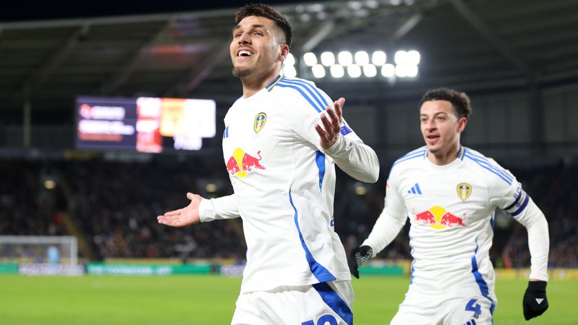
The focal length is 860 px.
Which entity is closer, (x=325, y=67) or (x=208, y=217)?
(x=208, y=217)

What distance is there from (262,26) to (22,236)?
3646 centimetres

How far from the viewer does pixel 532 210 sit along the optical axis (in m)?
6.18

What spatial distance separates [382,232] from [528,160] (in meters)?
42.7

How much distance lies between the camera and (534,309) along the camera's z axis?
571 centimetres

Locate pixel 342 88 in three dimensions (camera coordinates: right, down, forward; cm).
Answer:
(310, -430, 4991)

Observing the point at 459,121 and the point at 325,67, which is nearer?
the point at 459,121

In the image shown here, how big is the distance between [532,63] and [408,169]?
39.1 m

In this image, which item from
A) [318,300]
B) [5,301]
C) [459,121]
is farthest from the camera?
[5,301]

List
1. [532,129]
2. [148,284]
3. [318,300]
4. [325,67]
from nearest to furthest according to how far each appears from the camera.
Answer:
[318,300], [148,284], [325,67], [532,129]

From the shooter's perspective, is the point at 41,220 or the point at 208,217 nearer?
the point at 208,217

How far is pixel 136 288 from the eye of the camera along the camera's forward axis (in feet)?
80.3

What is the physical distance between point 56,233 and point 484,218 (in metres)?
35.4

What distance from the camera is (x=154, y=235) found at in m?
41.2

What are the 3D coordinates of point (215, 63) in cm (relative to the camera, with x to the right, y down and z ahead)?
(-332, -448, 3891)

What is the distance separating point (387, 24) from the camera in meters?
37.1

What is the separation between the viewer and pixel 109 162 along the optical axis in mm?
46156

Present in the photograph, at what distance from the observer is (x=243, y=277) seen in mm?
4312

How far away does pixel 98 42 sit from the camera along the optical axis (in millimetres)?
33938

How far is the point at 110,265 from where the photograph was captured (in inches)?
1400

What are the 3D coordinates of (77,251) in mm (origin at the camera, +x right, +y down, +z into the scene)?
(-9704, 4087, 39344)

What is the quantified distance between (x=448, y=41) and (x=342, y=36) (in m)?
6.57

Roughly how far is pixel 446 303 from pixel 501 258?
120ft
